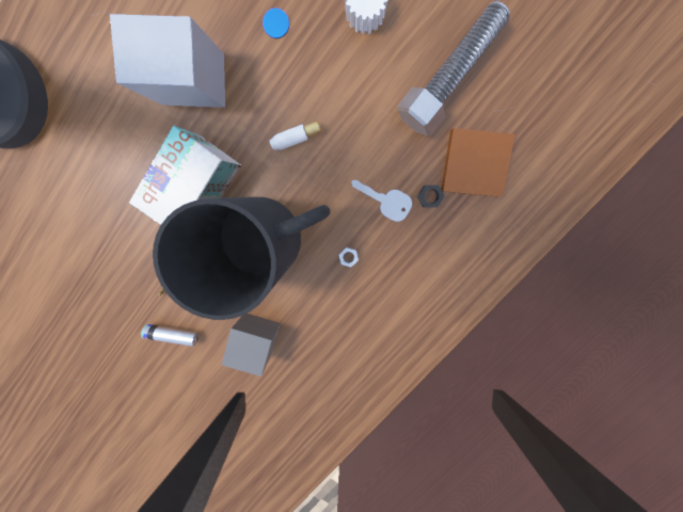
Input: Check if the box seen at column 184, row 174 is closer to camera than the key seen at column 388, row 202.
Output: yes
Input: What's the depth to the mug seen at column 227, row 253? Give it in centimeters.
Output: 29.0
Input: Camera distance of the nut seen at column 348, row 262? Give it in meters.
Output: 0.286
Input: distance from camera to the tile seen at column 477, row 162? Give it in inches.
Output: 10.5
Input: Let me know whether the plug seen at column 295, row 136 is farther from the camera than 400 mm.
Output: no
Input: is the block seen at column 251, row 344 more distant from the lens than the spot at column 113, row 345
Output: no
